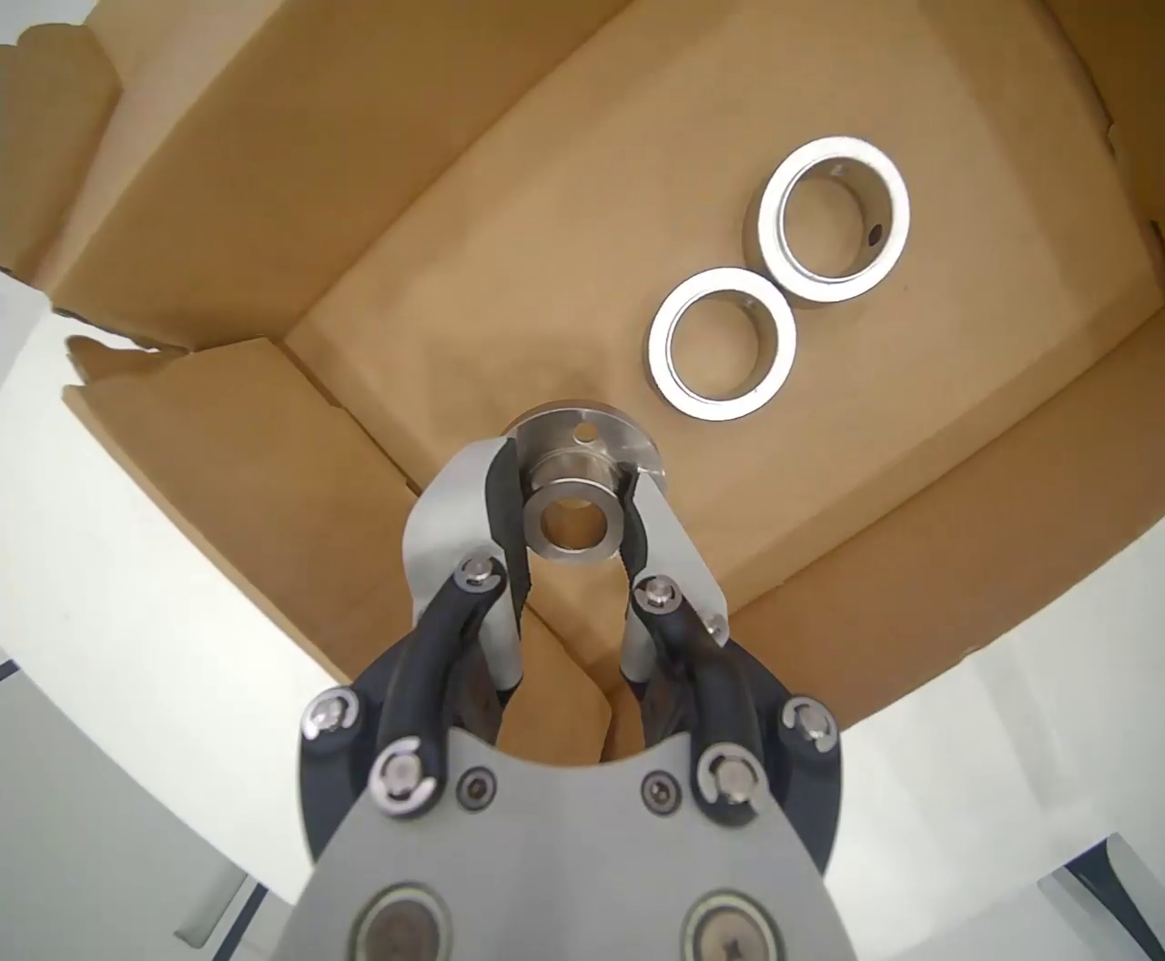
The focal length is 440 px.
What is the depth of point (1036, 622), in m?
0.182
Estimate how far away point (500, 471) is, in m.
0.115
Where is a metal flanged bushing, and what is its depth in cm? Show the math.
Location: (851, 161)
Edge pixels: (778, 284), (887, 157)
Size in pixels = √((887 − 778)² + (284 − 157)²) = 167 px
Actual size ≈ 5.1 cm
Depth = focal length × actual size / size in pixels = 440 × 5.1 / 167 = 13.4 cm
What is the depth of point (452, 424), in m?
0.168
